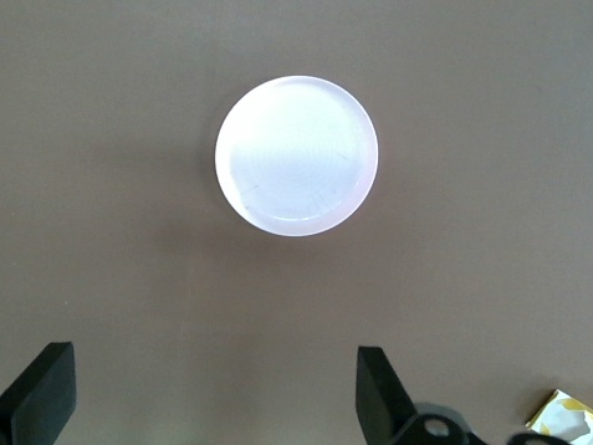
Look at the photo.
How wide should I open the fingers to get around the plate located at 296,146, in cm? 18.6 cm wide.
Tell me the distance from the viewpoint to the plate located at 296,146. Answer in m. 0.554 m.
